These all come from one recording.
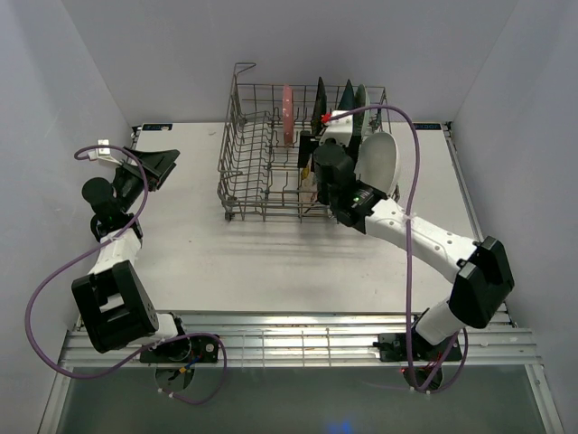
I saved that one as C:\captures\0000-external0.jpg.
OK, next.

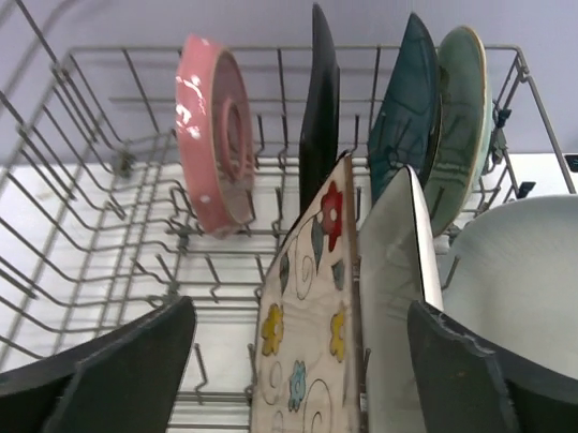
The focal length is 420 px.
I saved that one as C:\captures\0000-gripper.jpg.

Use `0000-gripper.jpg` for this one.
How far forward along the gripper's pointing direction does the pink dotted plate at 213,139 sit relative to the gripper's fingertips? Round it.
approx. 21 cm
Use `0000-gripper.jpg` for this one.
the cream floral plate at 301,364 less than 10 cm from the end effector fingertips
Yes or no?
no
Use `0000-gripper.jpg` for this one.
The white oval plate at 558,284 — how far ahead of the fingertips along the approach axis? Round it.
approx. 9 cm
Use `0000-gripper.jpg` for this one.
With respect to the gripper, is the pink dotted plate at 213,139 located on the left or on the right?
left
